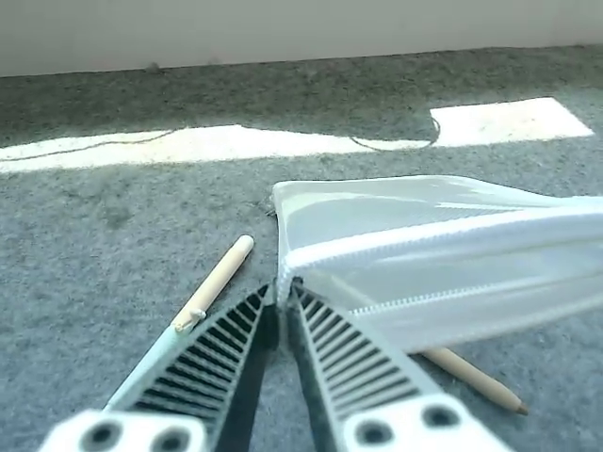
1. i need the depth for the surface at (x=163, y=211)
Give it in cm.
roughly 31.4 centimetres
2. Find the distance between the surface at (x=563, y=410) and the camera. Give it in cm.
roughly 22.9 centimetres
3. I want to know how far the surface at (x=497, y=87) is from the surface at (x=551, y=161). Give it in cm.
roughly 11.9 centimetres
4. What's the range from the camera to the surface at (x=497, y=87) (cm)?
roughly 44.8 centimetres
